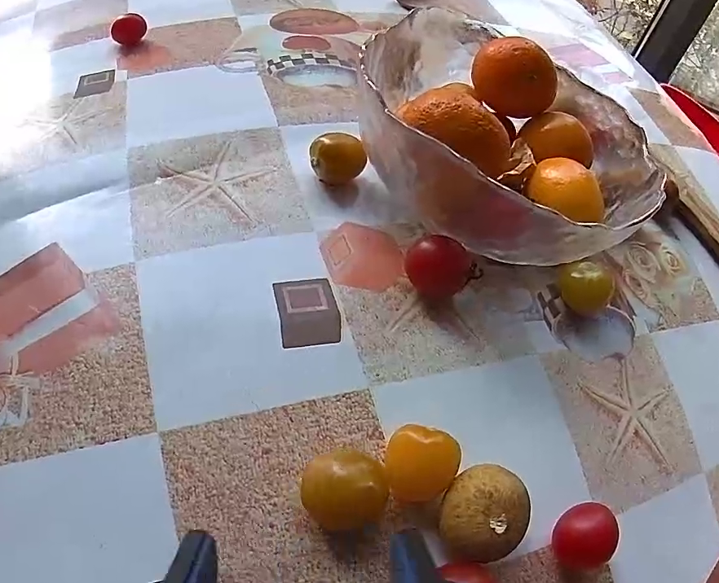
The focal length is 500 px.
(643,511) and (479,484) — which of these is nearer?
(479,484)

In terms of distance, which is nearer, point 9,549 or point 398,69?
point 9,549

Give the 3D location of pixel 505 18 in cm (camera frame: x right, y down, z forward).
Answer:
(11.4, -21.6, 33.7)

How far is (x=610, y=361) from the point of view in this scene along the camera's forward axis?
0.179m

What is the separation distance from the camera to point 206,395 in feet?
0.464

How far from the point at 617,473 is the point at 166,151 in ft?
0.698

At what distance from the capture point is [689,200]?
24.1 centimetres

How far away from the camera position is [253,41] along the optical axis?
0.837 feet

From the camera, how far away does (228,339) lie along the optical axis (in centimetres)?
15.3

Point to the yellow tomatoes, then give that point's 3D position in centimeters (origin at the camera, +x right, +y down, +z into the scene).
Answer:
[344, 488], at (-0.3, 4.9, 11.8)

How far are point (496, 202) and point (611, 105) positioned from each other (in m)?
0.115

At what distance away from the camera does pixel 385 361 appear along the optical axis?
0.159 meters

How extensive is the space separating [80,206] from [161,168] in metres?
0.036

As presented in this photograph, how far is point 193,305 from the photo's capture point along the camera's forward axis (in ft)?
0.516

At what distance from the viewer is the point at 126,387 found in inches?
5.43

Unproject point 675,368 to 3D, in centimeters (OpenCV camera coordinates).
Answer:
(13.7, 2.4, 18.6)

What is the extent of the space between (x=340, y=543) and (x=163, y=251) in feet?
0.373

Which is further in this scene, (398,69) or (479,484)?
(398,69)
